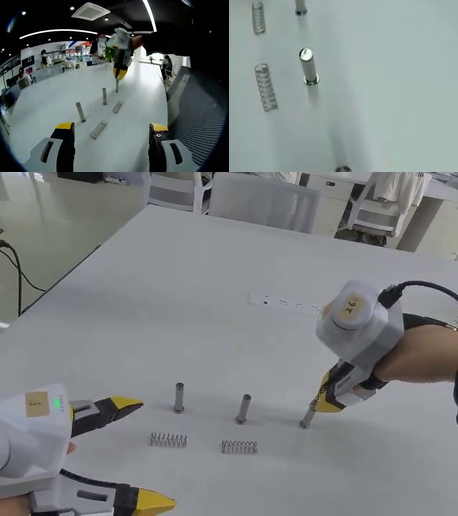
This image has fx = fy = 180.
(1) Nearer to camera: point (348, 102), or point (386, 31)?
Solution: Looks like point (348, 102).
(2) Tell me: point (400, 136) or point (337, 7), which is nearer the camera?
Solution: Going with point (400, 136).
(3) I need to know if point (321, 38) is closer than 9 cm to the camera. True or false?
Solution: False.
